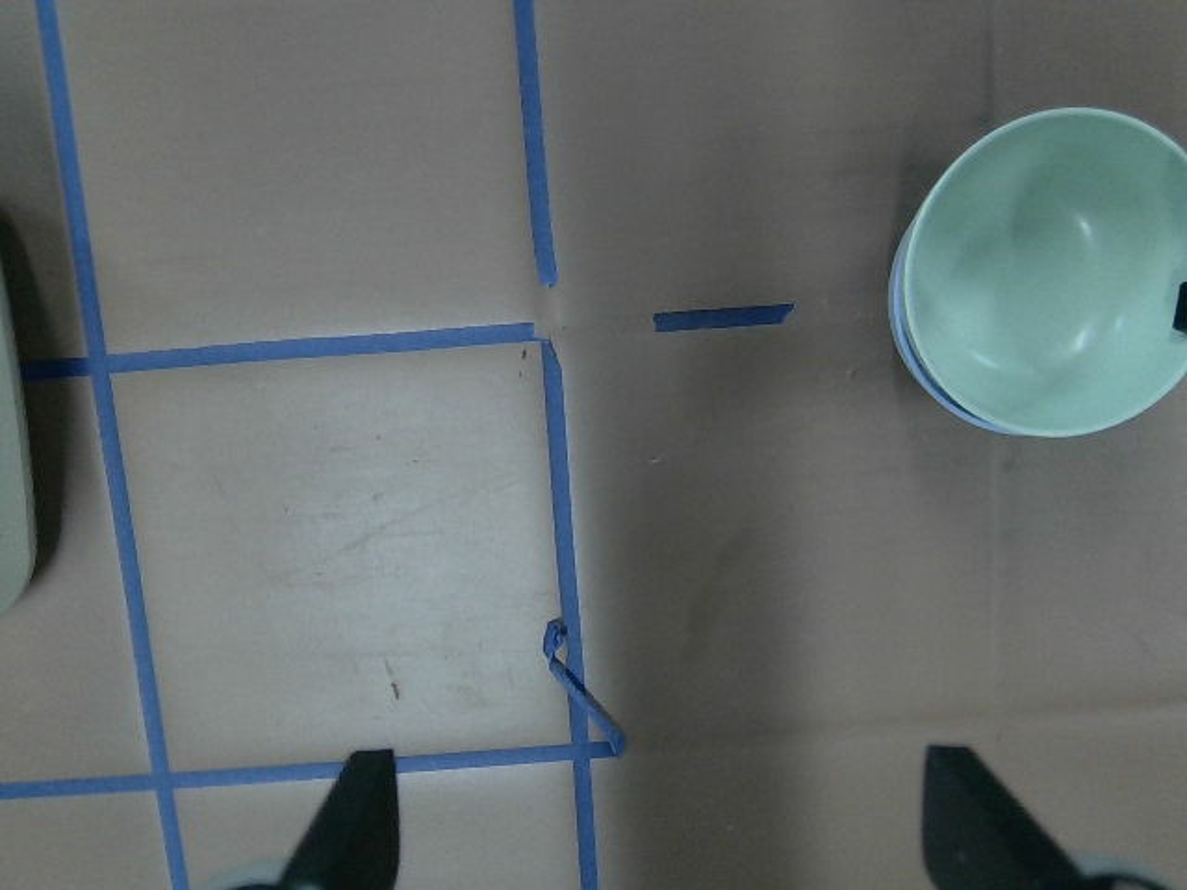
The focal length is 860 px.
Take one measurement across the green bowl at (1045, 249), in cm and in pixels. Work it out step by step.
Actual size ≈ 14.4 cm
Edges: (1042, 112), (1042, 434)
Size in the image = 434 − 112 = 322 px
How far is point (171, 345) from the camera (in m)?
0.455
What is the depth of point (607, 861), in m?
0.502
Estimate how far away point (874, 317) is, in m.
0.457
